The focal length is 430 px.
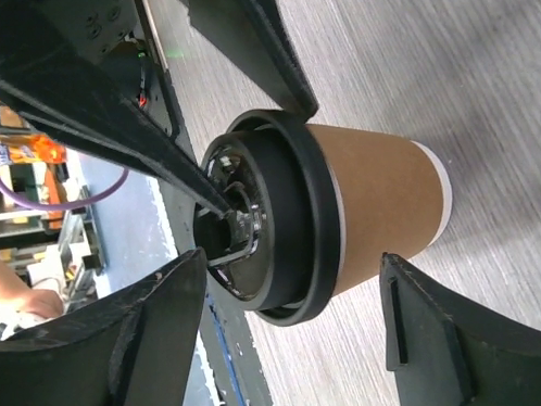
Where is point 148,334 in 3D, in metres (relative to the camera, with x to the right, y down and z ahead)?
(-0.027, 0.029, 0.095)

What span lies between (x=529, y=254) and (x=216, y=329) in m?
0.331

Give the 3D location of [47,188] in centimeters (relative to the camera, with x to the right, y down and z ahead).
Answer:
(-154.7, -10.1, 304.4)

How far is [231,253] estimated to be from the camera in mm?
171

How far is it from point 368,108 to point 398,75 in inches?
1.02

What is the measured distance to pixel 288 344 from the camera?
13.38 inches

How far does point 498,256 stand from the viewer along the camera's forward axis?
18.8cm

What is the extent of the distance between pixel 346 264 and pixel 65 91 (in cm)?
10.2

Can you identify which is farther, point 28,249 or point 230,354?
point 28,249

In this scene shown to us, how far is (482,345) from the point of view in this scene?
6.5 cm

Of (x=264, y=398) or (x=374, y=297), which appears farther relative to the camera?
(x=264, y=398)

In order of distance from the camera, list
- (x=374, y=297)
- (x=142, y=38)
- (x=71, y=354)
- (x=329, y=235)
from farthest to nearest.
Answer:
1. (x=142, y=38)
2. (x=374, y=297)
3. (x=329, y=235)
4. (x=71, y=354)

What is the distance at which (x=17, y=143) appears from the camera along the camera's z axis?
2.956 feet

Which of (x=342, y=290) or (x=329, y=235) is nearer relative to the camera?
(x=329, y=235)

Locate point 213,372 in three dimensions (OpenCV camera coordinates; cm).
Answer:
(-6.1, 18.3, 45.9)

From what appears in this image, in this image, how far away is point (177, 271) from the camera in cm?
11.9

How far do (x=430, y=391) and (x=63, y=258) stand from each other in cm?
107.5

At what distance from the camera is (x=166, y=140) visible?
0.464 ft

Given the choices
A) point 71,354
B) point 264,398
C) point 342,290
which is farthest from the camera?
point 264,398

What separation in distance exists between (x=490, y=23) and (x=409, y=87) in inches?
1.91

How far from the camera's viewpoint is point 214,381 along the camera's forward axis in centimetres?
46.0

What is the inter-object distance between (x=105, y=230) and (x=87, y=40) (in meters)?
0.643

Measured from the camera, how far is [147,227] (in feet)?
1.887
